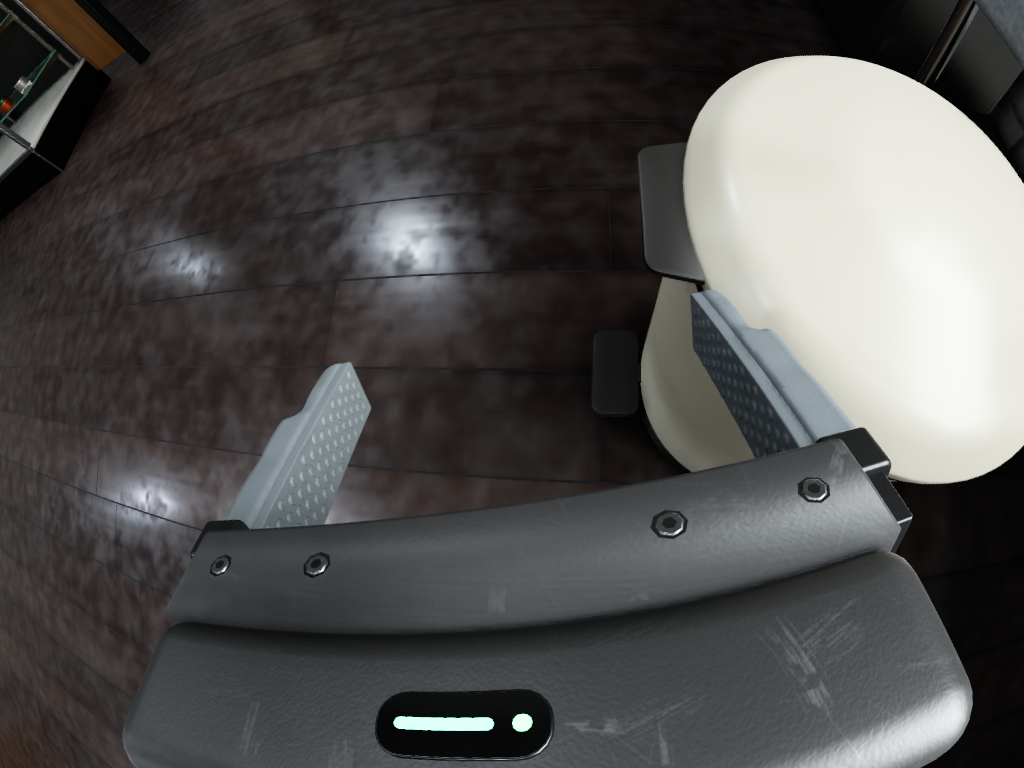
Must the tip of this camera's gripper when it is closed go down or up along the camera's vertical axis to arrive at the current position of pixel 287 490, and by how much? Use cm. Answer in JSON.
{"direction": "down", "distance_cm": 3.6}

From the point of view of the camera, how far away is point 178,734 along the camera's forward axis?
4.0 cm

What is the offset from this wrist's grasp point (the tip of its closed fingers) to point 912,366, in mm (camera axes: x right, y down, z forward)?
(154, 3, -10)

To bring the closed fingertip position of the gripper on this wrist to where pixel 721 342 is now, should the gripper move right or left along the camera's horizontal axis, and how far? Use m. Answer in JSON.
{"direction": "right", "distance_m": 0.052}

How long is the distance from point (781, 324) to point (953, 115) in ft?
0.628

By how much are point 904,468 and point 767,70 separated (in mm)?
204

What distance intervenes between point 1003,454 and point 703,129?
0.214 m

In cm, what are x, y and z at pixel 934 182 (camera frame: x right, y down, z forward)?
(18.9, -9.0, 14.3)

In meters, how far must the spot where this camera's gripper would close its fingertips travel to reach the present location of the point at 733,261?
0.099

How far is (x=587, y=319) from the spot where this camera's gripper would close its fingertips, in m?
0.426

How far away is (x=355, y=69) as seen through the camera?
757mm

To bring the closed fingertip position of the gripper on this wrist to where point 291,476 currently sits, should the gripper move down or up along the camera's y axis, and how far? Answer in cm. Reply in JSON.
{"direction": "down", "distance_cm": 3.3}

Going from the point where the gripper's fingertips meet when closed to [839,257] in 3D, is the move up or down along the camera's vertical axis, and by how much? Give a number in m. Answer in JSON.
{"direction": "up", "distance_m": 0.040}

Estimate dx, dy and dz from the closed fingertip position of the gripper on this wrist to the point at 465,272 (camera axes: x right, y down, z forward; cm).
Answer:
(-6.3, -13.4, 45.6)

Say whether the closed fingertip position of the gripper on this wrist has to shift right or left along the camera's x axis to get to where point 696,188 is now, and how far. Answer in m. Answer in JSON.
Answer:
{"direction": "right", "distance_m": 0.080}

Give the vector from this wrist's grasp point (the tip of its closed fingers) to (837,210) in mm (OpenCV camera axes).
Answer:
(129, -61, 3)

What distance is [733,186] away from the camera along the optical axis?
0.177 m

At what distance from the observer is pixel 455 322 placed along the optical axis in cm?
59.4

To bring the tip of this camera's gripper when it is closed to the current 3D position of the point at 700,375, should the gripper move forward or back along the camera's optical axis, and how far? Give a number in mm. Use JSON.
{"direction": "forward", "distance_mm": 106}

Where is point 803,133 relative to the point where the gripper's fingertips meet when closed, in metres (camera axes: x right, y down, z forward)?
(0.128, -0.102, 0.015)
